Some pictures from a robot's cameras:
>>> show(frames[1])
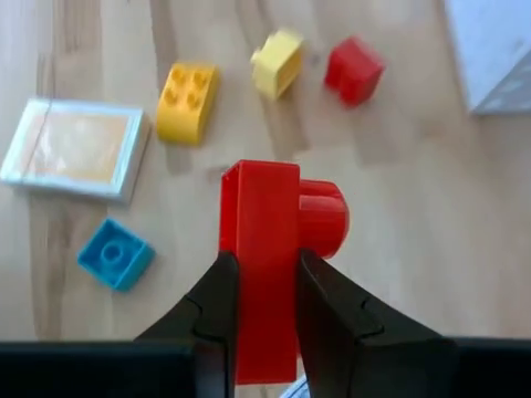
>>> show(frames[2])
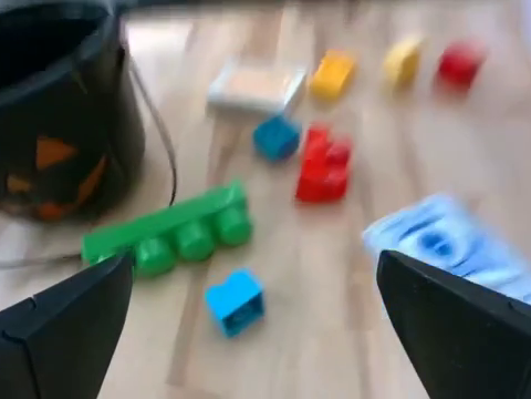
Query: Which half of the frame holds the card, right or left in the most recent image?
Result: right
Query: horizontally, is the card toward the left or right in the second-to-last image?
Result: left
